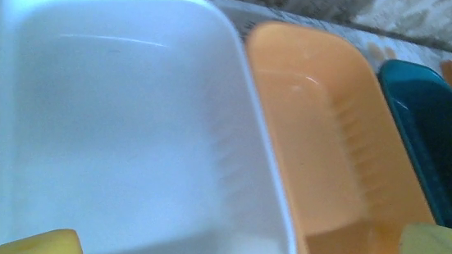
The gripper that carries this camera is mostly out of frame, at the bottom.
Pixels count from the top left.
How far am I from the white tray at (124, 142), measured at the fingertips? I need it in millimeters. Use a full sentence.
The gap between the jaw tips and the white tray at (124, 142) is about 175 mm.
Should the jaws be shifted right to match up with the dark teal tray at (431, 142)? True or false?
True.
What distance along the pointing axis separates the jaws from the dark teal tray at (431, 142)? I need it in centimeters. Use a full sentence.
Only counting the approach direction, the dark teal tray at (431, 142) is forward of the fingertip plane by 31.2 cm.
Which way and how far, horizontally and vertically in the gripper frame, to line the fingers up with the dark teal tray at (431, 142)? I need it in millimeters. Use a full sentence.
The in-plane displacement from the gripper axis to the dark teal tray at (431, 142) amounts to 269 mm to the right and 137 mm down.
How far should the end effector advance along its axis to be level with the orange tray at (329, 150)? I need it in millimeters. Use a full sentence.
The approach-axis offset between the TCP and the orange tray at (329, 150) is 234 mm.
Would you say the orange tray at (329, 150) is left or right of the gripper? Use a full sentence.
Measured against the claw, the orange tray at (329, 150) lies right.
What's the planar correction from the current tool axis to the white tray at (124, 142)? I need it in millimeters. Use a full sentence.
Aligning the claw with the white tray at (124, 142) in the gripper frame takes 86 mm to the left and 46 mm down.
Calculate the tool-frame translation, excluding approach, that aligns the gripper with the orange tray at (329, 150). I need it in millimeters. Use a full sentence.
The in-plane displacement from the gripper axis to the orange tray at (329, 150) amounts to 103 mm to the right and 105 mm down.
